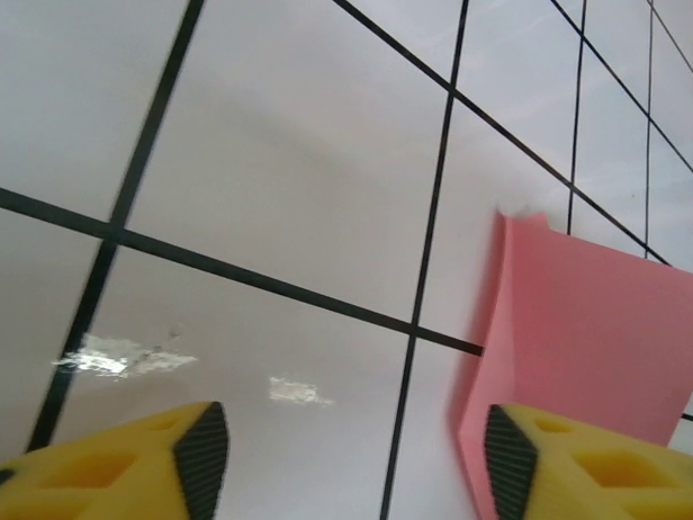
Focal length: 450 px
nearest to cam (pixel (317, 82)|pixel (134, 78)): pixel (134, 78)
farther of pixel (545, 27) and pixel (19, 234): pixel (545, 27)
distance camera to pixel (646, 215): 297 millimeters
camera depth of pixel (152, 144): 110 millimeters
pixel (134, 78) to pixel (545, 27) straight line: 218 millimeters
